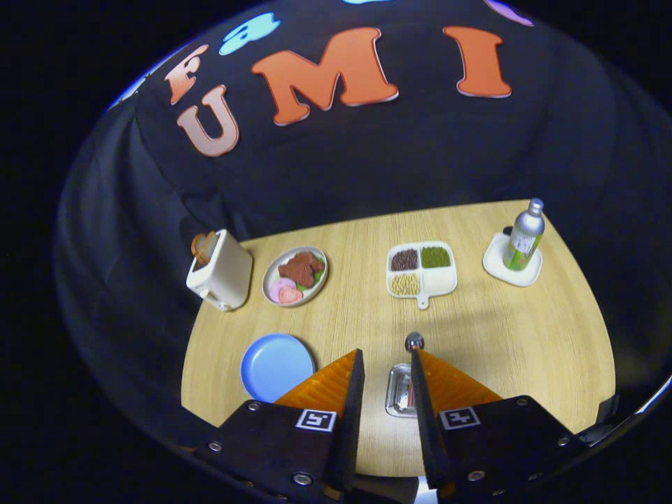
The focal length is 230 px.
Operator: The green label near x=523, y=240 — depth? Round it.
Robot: 31 cm.
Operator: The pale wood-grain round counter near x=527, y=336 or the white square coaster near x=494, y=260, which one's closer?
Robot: The pale wood-grain round counter.
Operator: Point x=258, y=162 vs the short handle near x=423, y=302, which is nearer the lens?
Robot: The short handle near x=423, y=302.
